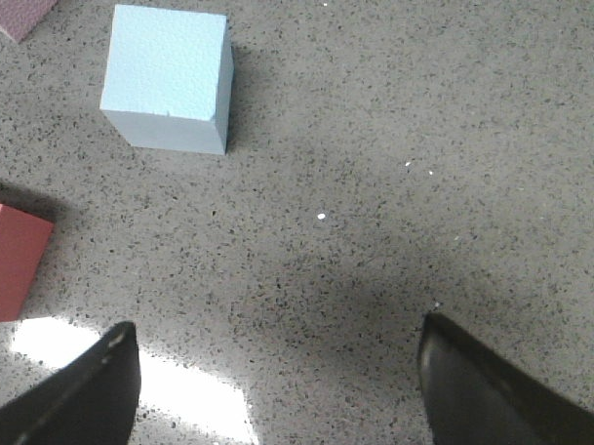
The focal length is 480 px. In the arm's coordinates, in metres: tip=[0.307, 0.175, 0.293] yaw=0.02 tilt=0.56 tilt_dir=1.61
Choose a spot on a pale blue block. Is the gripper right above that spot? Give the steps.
Pale blue block: at (170, 67)
Spot straight below the gripper: (292, 335)
Error right in the picture ≈ -0.059 m
Error up in the picture ≈ 0.137 m
Picture right, in the arm's axes = (cos(yaw), sin(yaw)) = (cos(0.02), sin(0.02)) = (1.000, 0.020)
Picture up, in the arm's axes = (-sin(yaw), cos(yaw)) = (-0.020, 1.000)
Move = error right * picture right + error up * picture up = -0.059 * (1.000, 0.020) + 0.137 * (-0.020, 1.000) = (-0.062, 0.136) m
New position = tip + move = (0.307, 0.175) + (-0.062, 0.136) = (0.245, 0.311) m
Length of the move = sqrt((-0.062)^2 + 0.136^2) = 0.149 m
Lined up (within 0.02 m)? 0.149 >= 0.02, so no
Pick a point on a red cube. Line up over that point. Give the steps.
Red cube: at (7, 236)
Spot straight below the gripper: (292, 335)
Error right in the picture ≈ -0.147 m
Error up in the picture ≈ 0.055 m
Picture right, in the arm's axes = (cos(yaw), sin(yaw)) = (cos(0.02), sin(0.02)) = (1.000, 0.020)
Picture up, in the arm's axes = (-sin(yaw), cos(yaw)) = (-0.020, 1.000)
Move = error right * picture right + error up * picture up = -0.147 * (1.000, 0.020) + 0.055 * (-0.020, 1.000) = (-0.148, 0.052) m
New position = tip + move = (0.307, 0.175) + (-0.148, 0.052) = (0.159, 0.227) m
Length of the move = sqrt((-0.148)^2 + 0.052^2) = 0.157 m
Lined up to begin with (within 0.02 m)? 0.157 >= 0.02, so no
